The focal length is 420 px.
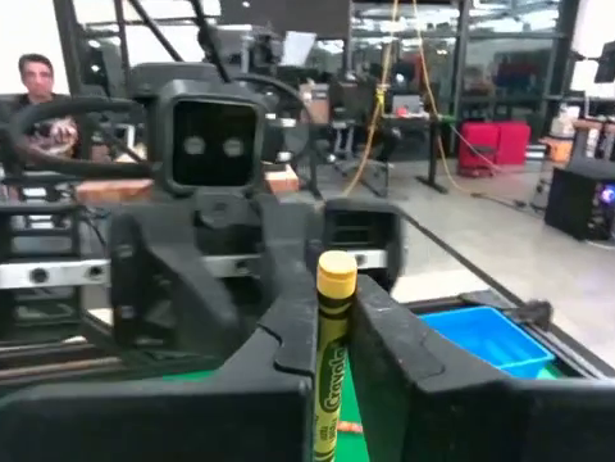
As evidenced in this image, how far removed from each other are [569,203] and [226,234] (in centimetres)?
367.7

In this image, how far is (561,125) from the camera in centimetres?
402.5

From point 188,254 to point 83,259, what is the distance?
54 mm

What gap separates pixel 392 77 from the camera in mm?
4496

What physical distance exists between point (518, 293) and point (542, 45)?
360.4 centimetres

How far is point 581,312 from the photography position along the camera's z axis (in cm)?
221.8

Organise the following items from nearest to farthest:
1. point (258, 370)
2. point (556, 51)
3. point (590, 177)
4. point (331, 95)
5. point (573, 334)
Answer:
point (258, 370) → point (573, 334) → point (590, 177) → point (331, 95) → point (556, 51)

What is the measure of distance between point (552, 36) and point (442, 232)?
3021mm

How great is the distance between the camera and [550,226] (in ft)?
11.311

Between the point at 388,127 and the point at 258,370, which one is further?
the point at 388,127

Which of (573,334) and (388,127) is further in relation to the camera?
(388,127)

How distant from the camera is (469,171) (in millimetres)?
4928

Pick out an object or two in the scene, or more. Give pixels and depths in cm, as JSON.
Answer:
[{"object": "gold crayon", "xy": [332, 353], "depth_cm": 9.9}]

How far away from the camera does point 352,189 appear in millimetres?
4282

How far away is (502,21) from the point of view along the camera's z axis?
14.922 feet

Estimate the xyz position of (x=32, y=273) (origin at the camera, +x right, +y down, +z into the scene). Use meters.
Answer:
(-0.108, 0.017, 0.161)

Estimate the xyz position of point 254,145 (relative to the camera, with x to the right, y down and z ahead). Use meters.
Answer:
(-0.027, -0.042, 0.207)

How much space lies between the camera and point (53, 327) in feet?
0.573
